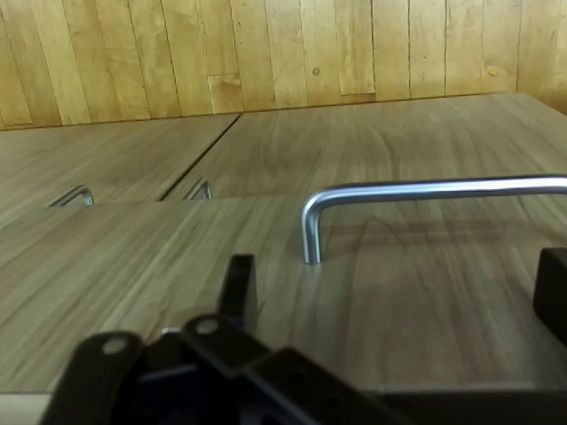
Depth estimate for the spot at <422, 4>, please. In inches, please. No need to be exact.
Answer:
about 33 inches
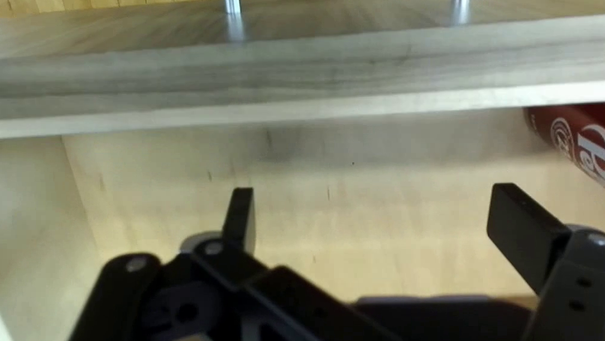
Depth estimate for the spot at <188, 66>, please. In inches, please. No need to be exact.
Answer:
about 5 inches
